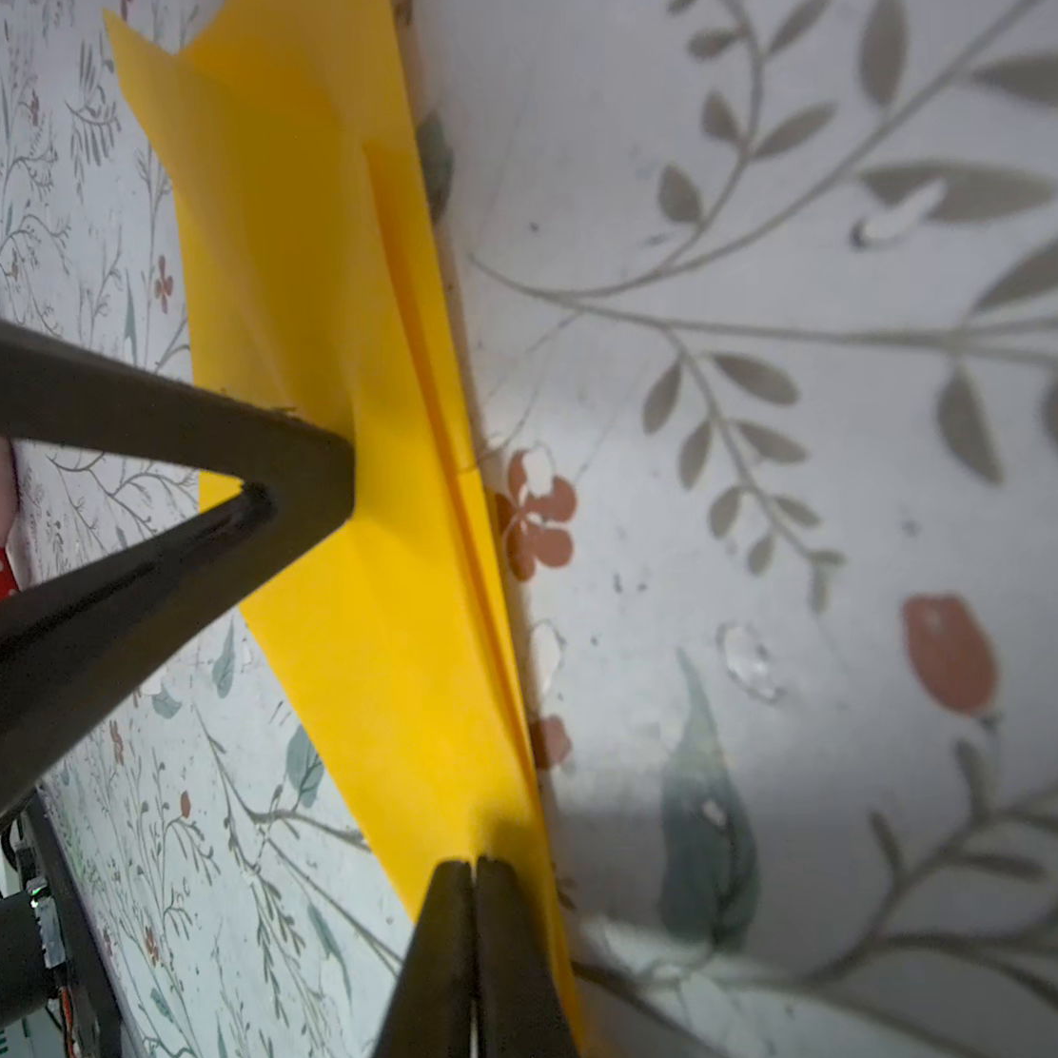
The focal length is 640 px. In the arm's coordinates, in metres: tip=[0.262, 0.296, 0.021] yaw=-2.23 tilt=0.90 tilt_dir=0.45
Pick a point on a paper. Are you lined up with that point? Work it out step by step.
Paper: pixel (361, 592)
Going straight down, the gripper lands at: (500, 883)
Gap right in the image ≈ -0.034 m
Gap up in the image ≈ 0.037 m
Image right, in the arm's axes = (cos(yaw), sin(yaw)) = (cos(-2.23), sin(-2.23)) = (-0.612, -0.790)
Image up, in the arm's axes = (-sin(yaw), cos(yaw)) = (0.790, -0.612)
Move = gap right × image right + gap up × image up = -0.034 × (-0.612, -0.790) + 0.037 × (0.790, -0.612) = (0.050, 0.004) m
New position = tip + move = (0.262, 0.296) + (0.050, 0.004) = (0.312, 0.300) m
Distance to move = √(0.050² + 0.004²) = 0.050 m
Lined up (within 0.02 m)? 0.050 ≥ 0.02, so no
